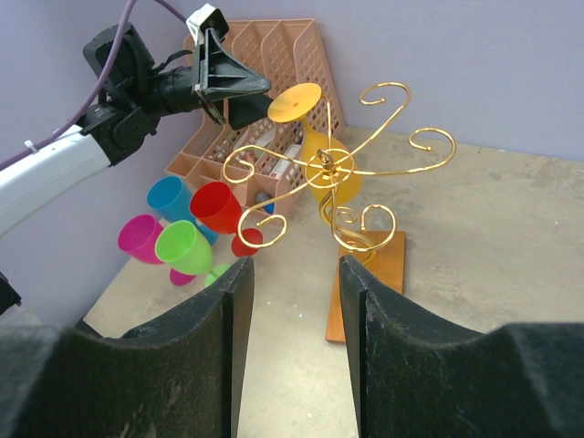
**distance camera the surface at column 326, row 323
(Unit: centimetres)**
63.1 cm or so.

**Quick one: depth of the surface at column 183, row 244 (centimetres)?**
The surface at column 183, row 244 sits about 65.5 cm away.

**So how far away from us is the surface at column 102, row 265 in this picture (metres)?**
Depth: 0.872 m.

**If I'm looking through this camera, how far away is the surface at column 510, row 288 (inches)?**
It's about 22.2 in away.

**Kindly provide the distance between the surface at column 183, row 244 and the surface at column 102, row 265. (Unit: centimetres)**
About 35.3 cm, straight-line.

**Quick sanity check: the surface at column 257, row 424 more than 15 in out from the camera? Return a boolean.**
true

